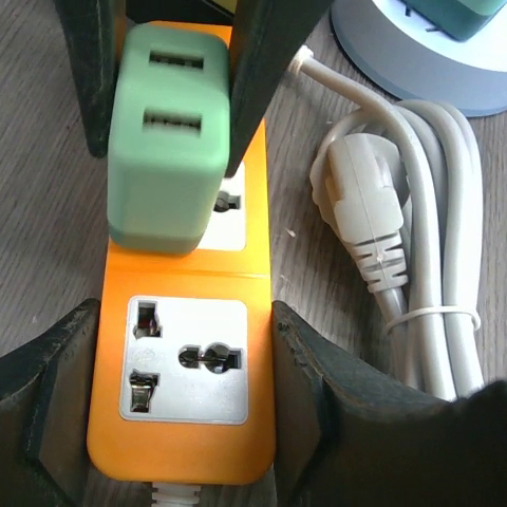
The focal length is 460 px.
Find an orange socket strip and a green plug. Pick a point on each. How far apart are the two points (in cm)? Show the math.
Orange socket strip: pixel (147, 451), depth ≈ 11.3 cm
Green plug: pixel (168, 137), depth ≈ 9.4 cm
Gap across the image ≈ 7.3 cm
Depth gap = 11.3 − 9.4 = 1.9 cm
Total distance = √(gap across the image² + depth gap²) = √(7.3² + 1.9²) = 7.5 cm
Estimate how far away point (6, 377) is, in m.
0.082
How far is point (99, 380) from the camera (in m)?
0.119
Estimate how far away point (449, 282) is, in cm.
13.2
